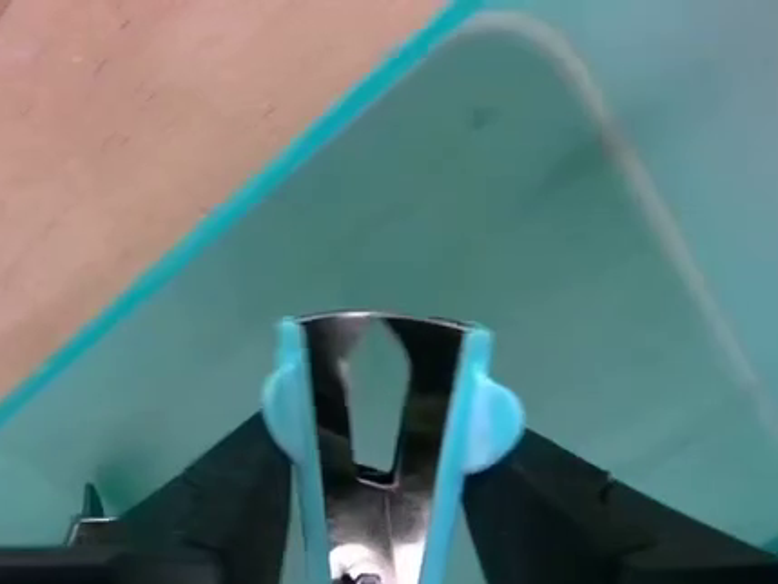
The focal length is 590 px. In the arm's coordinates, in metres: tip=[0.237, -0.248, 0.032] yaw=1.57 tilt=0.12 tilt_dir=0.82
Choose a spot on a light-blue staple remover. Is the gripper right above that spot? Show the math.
Light-blue staple remover: pixel (378, 474)
Going straight down, the gripper lands at: (370, 435)
Gap right in the image ≈ -0.004 m
Gap up in the image ≈ 0.011 m, after correcting for the viewing angle (in raw pixels, the point is below the landing spot)
Image right, in the arm's axes = (cos(yaw), sin(yaw)) = (cos(1.57), sin(1.57)) = (0.001, 1.000)
Image up, in the arm's axes = (-sin(yaw), cos(yaw)) = (-1.000, 0.001)
Move = gap right × image right + gap up × image up = -0.004 × (0.001, 1.000) + 0.011 × (-1.000, 0.001) = (-0.011, -0.004) m
Goal = tip + move = (0.237, -0.248) + (-0.011, -0.004) = (0.226, -0.252) m
Length of the move = √((-0.011)² + (-0.004)²) = 0.012 m
Lined up (within 0.02 m)? 0.012 < 0.02, so yes
